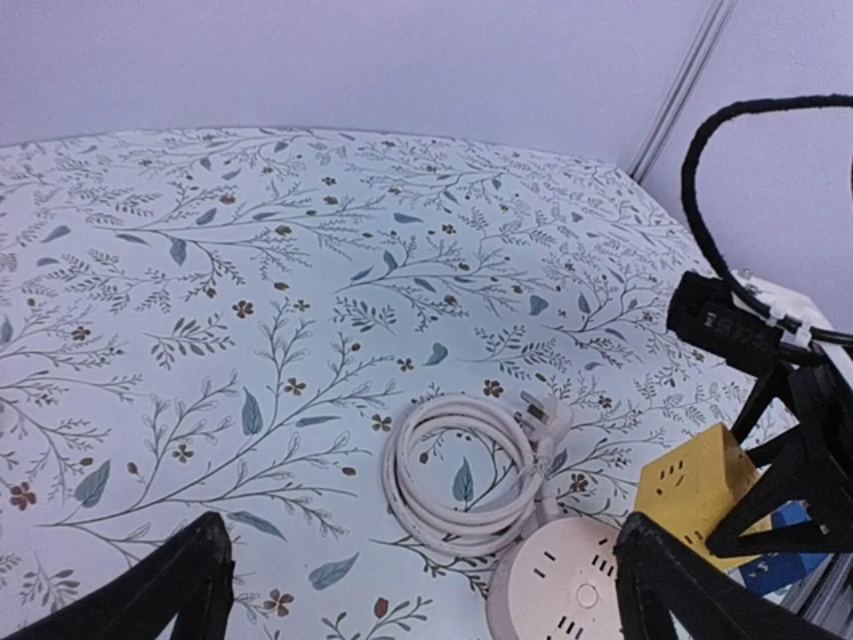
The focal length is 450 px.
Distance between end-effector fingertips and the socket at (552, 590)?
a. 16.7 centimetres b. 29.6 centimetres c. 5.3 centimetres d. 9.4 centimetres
a
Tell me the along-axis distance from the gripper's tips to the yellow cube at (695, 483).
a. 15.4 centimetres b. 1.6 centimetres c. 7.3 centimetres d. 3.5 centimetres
c
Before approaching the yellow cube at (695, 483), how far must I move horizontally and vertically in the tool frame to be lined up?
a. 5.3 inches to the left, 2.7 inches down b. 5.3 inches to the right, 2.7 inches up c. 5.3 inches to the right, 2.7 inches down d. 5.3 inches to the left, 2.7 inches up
c
